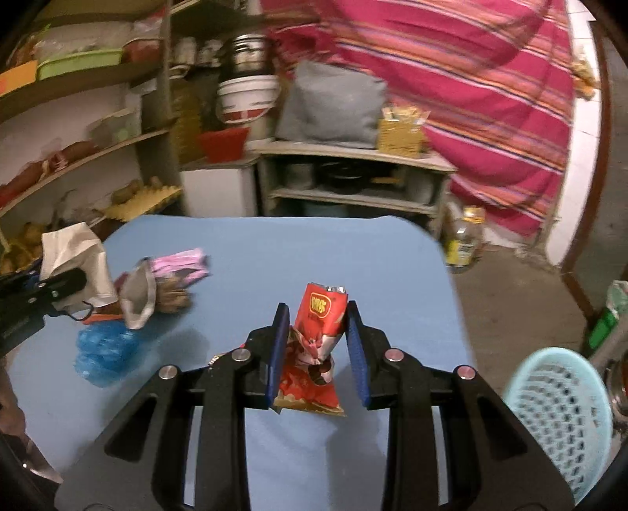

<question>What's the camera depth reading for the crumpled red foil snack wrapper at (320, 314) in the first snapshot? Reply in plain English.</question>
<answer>The range from the camera to the crumpled red foil snack wrapper at (320, 314) in the first snapshot is 11.1 cm.</answer>
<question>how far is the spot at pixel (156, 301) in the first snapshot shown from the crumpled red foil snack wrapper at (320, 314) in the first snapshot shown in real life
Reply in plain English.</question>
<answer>The straight-line distance between the crumpled red foil snack wrapper at (320, 314) in the first snapshot shown and the spot at pixel (156, 301) in the first snapshot shown is 24.3 cm.</answer>
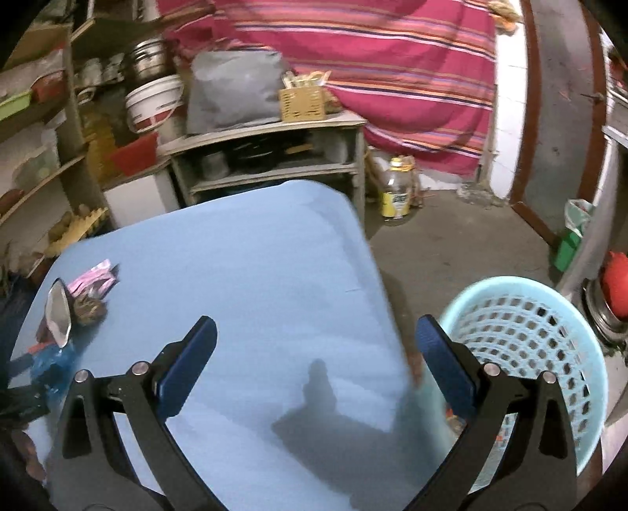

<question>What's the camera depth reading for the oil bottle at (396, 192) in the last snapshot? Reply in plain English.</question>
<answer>Seen from the camera, the oil bottle at (396, 192) in the last snapshot lies at a depth of 110.0 cm.</answer>
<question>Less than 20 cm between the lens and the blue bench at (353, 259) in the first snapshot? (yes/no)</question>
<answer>No</answer>
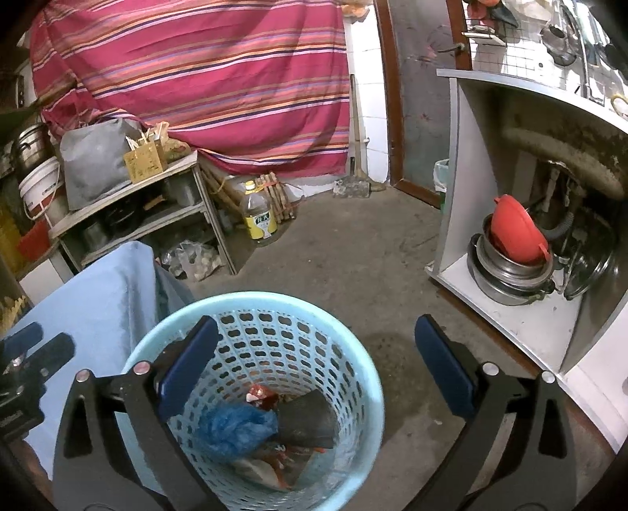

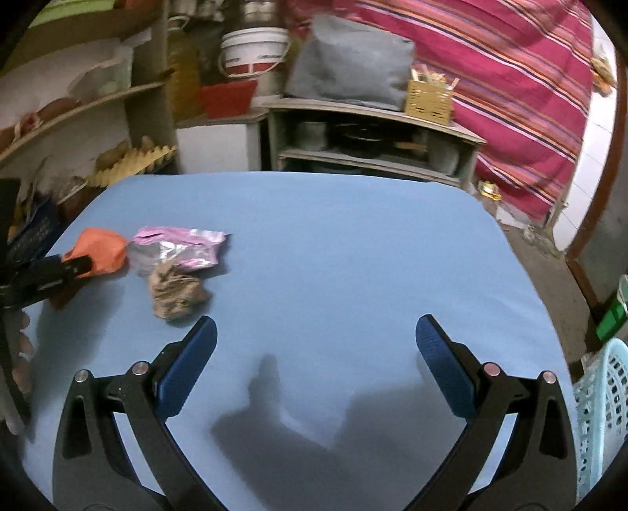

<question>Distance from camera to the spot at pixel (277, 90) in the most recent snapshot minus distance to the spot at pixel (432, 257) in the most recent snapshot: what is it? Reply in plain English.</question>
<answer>With the spot at pixel (432, 257) in the most recent snapshot set to zero depth, the spot at pixel (277, 90) in the most recent snapshot sits at 64.3 cm.</answer>
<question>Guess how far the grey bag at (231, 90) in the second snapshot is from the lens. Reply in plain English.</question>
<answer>In camera coordinates, the grey bag at (231, 90) in the second snapshot has a depth of 73.0 cm.</answer>
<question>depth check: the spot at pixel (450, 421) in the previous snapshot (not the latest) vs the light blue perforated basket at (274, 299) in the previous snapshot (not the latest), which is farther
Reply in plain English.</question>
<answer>When the spot at pixel (450, 421) in the previous snapshot (not the latest) and the light blue perforated basket at (274, 299) in the previous snapshot (not the latest) are compared by camera distance, the farther is the spot at pixel (450, 421) in the previous snapshot (not the latest).</answer>
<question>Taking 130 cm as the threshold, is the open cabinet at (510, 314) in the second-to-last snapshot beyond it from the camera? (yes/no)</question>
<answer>No</answer>
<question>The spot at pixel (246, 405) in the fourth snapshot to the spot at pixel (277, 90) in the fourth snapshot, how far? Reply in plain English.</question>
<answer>The Euclidean distance from the spot at pixel (246, 405) in the fourth snapshot to the spot at pixel (277, 90) in the fourth snapshot measures 109.3 cm.</answer>
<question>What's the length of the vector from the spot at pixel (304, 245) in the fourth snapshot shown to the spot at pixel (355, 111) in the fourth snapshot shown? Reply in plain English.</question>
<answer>The distance from the spot at pixel (304, 245) in the fourth snapshot shown to the spot at pixel (355, 111) in the fourth snapshot shown is 64.1 cm.</answer>
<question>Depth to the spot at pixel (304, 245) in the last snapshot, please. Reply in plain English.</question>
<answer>The photo places the spot at pixel (304, 245) in the last snapshot at a depth of 24.0 cm.</answer>
